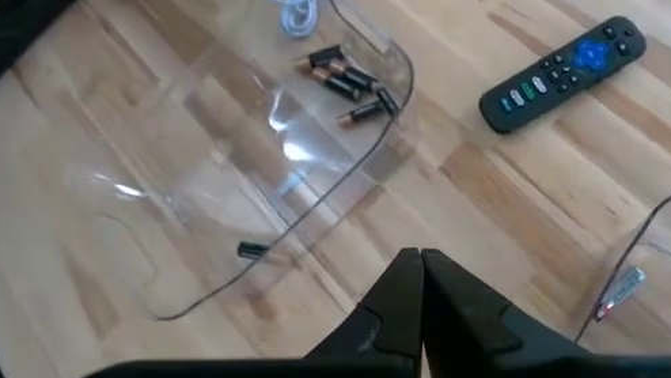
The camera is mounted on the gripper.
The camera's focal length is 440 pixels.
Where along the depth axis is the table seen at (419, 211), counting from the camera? Looking through the camera, the table seen at (419, 211) is about 14.9 in away.
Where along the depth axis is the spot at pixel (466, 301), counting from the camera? Looking through the camera, the spot at pixel (466, 301) is about 2.9 in away.
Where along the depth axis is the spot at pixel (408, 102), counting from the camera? Looking through the camera, the spot at pixel (408, 102) is about 15.9 in away.
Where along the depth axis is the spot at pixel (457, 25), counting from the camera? Looking through the camera, the spot at pixel (457, 25) is about 15.9 in away.
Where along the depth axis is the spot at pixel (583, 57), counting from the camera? Looking through the camera, the spot at pixel (583, 57) is about 13.3 in away.
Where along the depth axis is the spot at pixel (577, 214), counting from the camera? Looking through the camera, the spot at pixel (577, 214) is about 13.2 in away.
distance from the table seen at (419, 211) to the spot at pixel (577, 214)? The table seen at (419, 211) and the spot at pixel (577, 214) are 5.1 in apart.
